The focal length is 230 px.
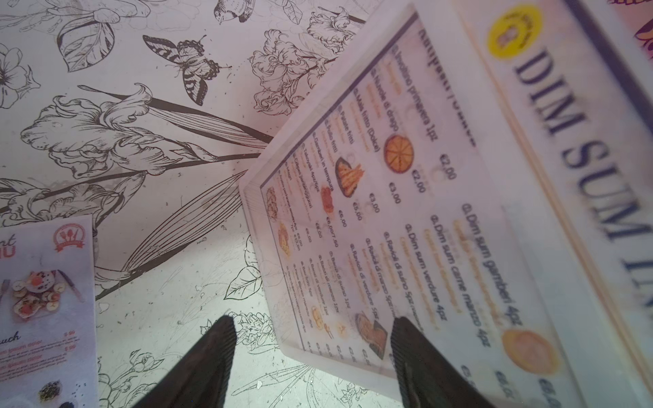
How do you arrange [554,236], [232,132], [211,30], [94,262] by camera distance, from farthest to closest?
[211,30] → [232,132] → [94,262] → [554,236]

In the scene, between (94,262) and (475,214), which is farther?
(94,262)

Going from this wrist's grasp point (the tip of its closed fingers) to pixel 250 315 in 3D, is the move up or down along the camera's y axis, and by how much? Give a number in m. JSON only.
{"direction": "down", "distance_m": 0.055}

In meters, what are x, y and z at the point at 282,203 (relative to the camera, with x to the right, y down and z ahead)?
(-0.027, 0.002, 0.183)

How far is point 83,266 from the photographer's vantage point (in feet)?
0.63

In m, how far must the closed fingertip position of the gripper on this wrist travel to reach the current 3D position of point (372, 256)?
0.04

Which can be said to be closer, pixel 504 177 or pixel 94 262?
pixel 504 177

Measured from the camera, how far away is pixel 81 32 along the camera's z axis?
24.0 cm

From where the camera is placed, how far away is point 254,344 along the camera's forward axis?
0.22 metres

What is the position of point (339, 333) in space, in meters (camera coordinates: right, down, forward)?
(0.015, 0.082, 0.150)

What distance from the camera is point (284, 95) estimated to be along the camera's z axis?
306 mm

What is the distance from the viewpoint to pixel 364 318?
130 mm

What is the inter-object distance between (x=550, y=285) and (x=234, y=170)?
0.26 metres

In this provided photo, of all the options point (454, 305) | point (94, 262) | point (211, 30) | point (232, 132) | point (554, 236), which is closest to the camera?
point (554, 236)

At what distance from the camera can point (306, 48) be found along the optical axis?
13.37 inches

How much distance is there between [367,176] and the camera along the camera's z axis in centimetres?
11.5

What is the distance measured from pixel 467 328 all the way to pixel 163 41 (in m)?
0.37

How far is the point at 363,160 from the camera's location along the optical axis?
4.57 inches

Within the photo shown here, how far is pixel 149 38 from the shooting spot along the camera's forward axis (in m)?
0.26

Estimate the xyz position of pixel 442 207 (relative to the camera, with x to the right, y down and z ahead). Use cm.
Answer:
(4.9, 0.3, 8.9)

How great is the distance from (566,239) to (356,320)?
102 mm

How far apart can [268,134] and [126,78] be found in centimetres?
15.6

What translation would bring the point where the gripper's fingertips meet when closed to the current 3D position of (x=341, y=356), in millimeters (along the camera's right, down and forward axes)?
(16, 45, 55)

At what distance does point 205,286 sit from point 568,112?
0.26 meters

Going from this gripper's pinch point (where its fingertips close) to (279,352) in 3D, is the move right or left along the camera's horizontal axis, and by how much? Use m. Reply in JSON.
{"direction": "left", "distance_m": 0.037}

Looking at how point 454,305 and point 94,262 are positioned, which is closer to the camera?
point 454,305
